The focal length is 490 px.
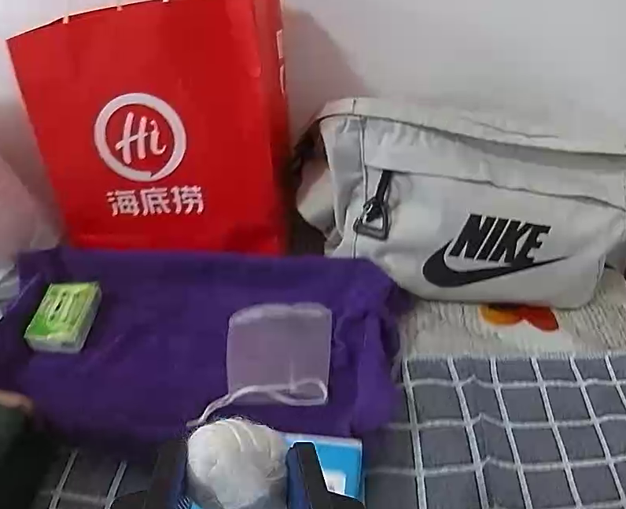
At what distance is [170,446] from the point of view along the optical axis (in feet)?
0.351

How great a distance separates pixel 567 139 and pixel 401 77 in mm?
182

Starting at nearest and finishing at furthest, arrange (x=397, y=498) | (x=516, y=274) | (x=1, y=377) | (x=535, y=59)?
(x=397, y=498) → (x=1, y=377) → (x=516, y=274) → (x=535, y=59)

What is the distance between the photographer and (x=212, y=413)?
1.107ft

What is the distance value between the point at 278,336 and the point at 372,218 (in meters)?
0.135

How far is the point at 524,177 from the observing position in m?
0.402

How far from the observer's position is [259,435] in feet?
0.392

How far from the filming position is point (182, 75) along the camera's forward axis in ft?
1.213

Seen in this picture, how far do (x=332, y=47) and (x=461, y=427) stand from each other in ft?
1.237

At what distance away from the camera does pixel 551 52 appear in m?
0.459

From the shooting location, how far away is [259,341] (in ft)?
1.293

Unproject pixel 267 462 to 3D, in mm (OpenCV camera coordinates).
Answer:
(-10, 50, 110)

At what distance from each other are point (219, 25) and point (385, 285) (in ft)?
0.822

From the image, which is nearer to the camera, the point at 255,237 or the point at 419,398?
the point at 419,398

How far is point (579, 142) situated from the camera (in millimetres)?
395

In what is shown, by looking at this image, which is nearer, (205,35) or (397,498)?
(397,498)

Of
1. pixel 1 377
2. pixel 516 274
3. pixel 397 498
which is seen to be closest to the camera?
pixel 397 498

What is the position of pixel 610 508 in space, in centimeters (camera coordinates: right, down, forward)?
(22.6, 16.8, 26.8)

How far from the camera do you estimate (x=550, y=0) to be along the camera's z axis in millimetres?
427

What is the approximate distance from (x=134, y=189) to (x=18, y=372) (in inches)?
7.88

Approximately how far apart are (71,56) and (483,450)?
45.4cm

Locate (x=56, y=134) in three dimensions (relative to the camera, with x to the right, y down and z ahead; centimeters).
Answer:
(-23.3, -12.1, 40.1)
